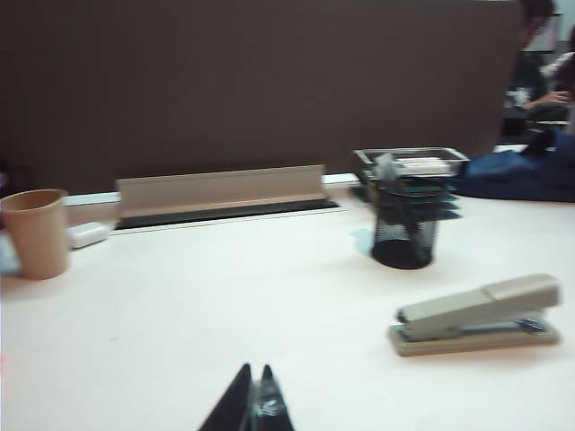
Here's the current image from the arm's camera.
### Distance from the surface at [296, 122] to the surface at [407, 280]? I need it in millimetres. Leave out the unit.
403

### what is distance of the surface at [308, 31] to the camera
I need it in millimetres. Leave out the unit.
710

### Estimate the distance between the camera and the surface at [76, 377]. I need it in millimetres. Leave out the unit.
342

